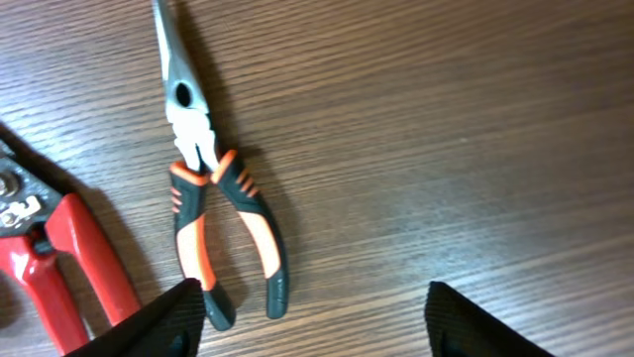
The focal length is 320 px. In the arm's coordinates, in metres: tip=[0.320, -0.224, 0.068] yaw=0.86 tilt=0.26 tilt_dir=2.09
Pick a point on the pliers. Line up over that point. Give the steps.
Pliers: at (203, 169)
Spot straight below the gripper: (301, 213)
Gap right in the image ≈ -0.048 m
Gap up in the image ≈ 0.028 m
Image right, in the arm's axes = (cos(yaw), sin(yaw)) = (cos(0.86), sin(0.86)) = (0.652, 0.758)
Image up, in the arm's axes = (-sin(yaw), cos(yaw)) = (-0.758, 0.652)
Move = gap right × image right + gap up × image up = -0.048 × (0.652, 0.758) + 0.028 × (-0.758, 0.652) = (-0.053, -0.018) m
New position = tip + move = (0.320, -0.224) + (-0.053, -0.018) = (0.267, -0.242) m
Length of the move = √((-0.053)² + (-0.018)²) = 0.056 m
Lined up already (within 0.02 m)? 0.056 ≥ 0.02, so no
